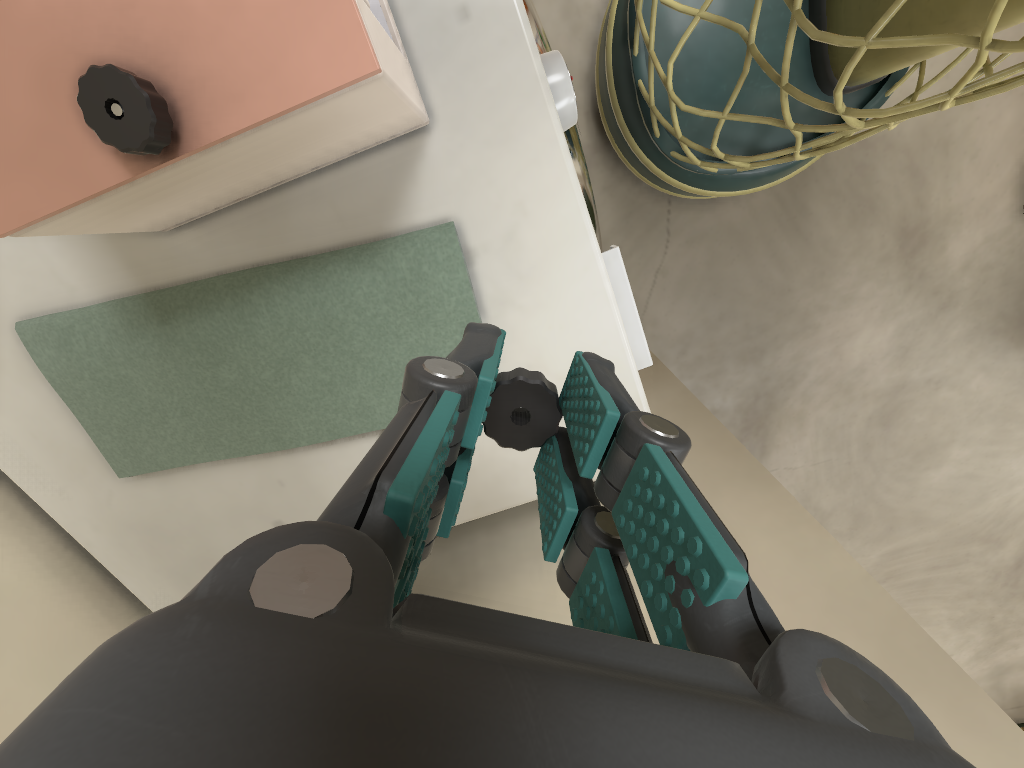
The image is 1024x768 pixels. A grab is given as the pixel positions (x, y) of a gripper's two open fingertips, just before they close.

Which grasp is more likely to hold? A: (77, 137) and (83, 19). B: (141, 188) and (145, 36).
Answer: B

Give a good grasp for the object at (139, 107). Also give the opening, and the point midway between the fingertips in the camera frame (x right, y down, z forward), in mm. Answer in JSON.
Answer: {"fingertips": [[132, 38], [147, 185]], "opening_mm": 51, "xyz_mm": [-149, -107, 160]}

